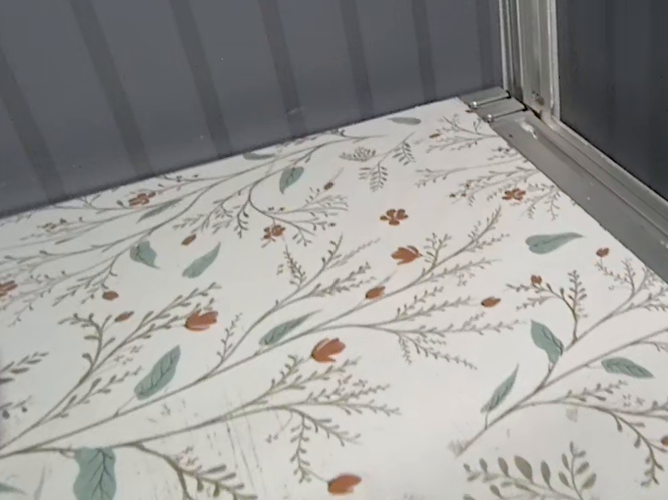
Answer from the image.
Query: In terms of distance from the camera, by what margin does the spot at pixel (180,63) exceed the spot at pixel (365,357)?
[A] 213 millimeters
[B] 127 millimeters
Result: A
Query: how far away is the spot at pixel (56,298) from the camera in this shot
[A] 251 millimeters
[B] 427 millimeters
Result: B
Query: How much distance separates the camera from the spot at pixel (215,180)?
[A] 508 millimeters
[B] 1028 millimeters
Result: A
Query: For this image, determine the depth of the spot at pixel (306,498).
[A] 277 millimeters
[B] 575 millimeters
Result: A
